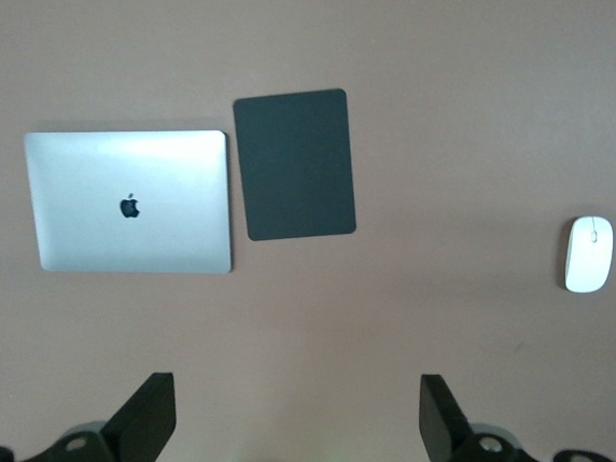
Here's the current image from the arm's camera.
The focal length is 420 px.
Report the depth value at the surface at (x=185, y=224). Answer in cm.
63.3
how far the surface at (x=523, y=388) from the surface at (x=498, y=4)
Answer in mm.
569
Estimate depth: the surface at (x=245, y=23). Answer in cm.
58.4
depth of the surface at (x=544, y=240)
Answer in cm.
60.2
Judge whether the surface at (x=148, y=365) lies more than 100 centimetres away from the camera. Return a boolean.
false
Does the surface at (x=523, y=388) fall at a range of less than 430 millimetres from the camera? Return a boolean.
false
